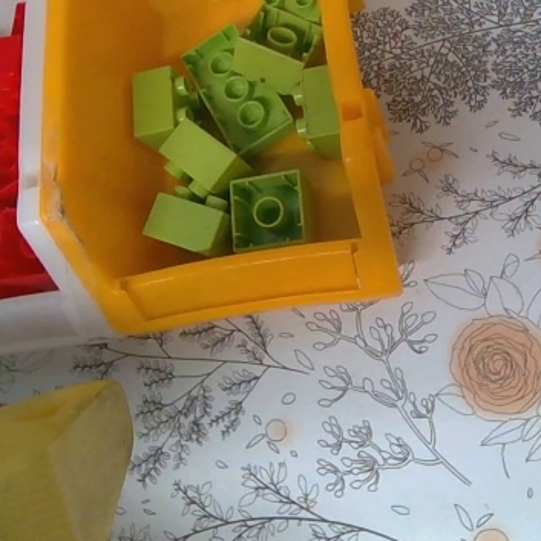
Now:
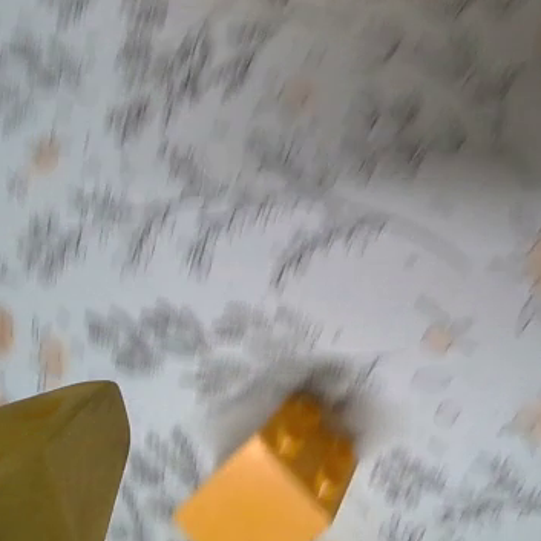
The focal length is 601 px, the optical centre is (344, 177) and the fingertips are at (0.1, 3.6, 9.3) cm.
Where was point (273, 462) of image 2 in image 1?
out of view
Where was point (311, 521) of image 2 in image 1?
out of view
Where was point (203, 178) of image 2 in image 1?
[210, 510]
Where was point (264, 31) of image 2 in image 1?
[247, 383]
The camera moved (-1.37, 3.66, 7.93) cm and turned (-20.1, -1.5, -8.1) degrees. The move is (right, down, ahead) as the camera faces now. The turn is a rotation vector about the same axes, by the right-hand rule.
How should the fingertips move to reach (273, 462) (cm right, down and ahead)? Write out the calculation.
In image 1: out of view, so can't triangulate
Estimated depth: about 16.4 cm
Right of the camera = (x - centre x) * depth / focal length = (273 - 344) * 16.4 / 601 = -1.9 cm
Down from the camera = (y - centre y) * depth / focal length = (462 - 177) * 16.4 / 601 = 7.8 cm
From the fingertips = (right, down, depth) - fingertips = (-1.9, 7.8, 16.4) - (0.1, 3.6, 9.3) = (-2.0, 4.2, 7.1) cm
Between the fingers? no
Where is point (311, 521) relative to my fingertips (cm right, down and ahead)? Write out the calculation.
In image 1: out of view, so can't triangulate
Estimated depth: about 16.1 cm
Right of the camera = (x - centre x) * depth / focal length = (311 - 344) * 16.1 / 601 = -0.9 cm
Down from the camera = (y - centre y) * depth / focal length = (521 - 177) * 16.1 / 601 = 9.2 cm
From the fingertips = (right, down, depth) - fingertips = (-0.9, 9.2, 16.1) - (0.1, 3.6, 9.3) = (-1.0, 5.6, 6.8) cm
Between the fingers? no
